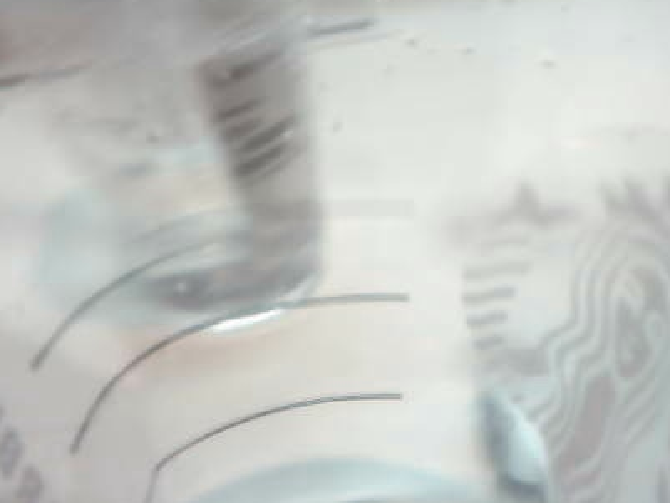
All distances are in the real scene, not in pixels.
Straight-line distance, the point at (597, 118) to the point at (602, 148): 1.1 inches.
The range from the camera to the point at (612, 136) is 13.7 inches.
The depth at the point at (602, 148) is 13.4 inches.
The estimated depth of the point at (597, 118) from the camera is 14.2 inches.
